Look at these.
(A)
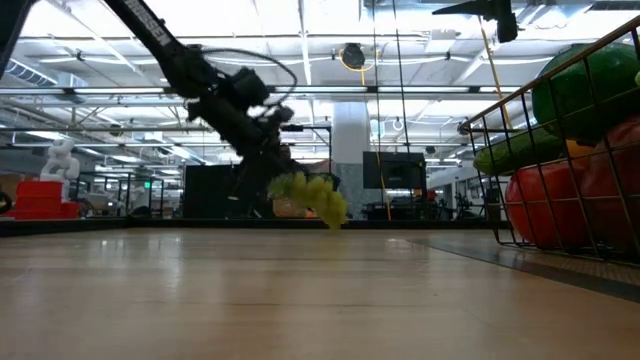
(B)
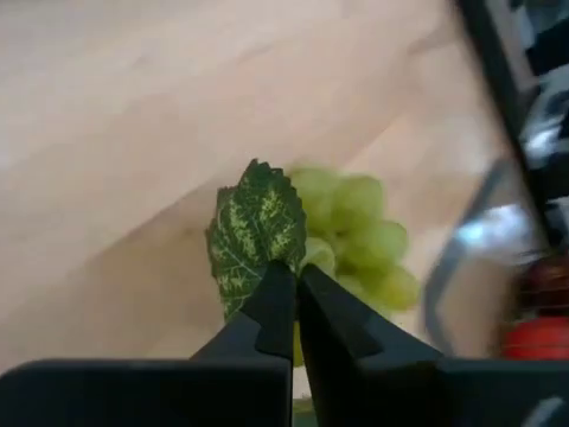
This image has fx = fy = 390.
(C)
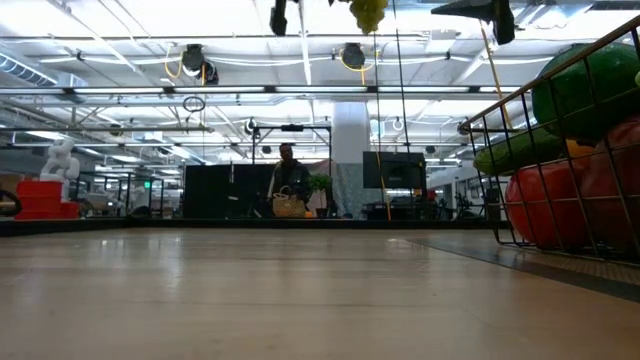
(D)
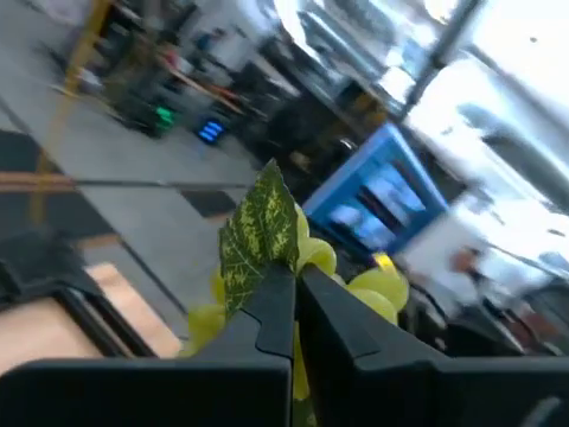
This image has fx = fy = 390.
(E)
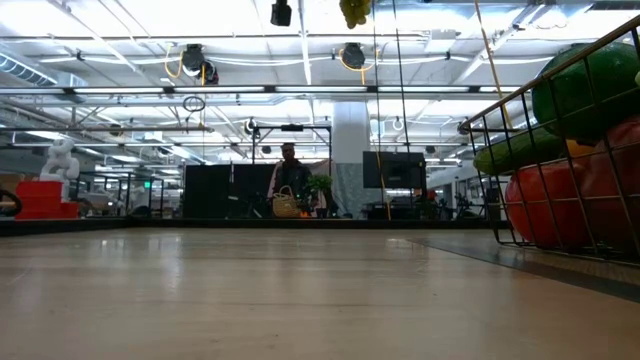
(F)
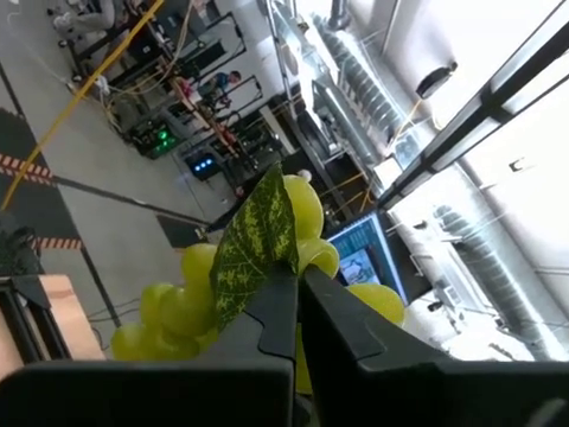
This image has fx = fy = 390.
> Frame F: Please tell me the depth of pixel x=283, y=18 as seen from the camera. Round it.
504 cm.
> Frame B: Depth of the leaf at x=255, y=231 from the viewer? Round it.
12 cm.
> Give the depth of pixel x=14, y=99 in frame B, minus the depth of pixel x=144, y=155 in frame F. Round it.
-439 cm.
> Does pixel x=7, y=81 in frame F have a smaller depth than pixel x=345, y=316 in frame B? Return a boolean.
False
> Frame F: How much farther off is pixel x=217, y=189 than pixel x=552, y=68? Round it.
467 cm.
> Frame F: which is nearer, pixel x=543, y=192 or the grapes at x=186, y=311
The grapes at x=186, y=311.
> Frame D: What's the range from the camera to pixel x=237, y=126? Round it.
555 cm.
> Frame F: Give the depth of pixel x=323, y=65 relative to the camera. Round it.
510 cm.
